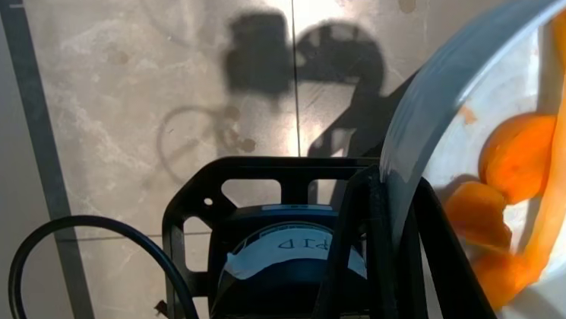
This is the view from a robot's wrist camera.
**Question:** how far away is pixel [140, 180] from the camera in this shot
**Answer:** 80.1cm

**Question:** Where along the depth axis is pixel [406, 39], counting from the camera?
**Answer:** 75.4cm

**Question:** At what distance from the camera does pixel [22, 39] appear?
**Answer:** 72.8cm

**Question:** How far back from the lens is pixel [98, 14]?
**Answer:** 74.9cm

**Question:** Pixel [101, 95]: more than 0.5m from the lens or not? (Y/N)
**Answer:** Y

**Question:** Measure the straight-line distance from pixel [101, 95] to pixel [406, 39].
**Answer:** 45.8cm

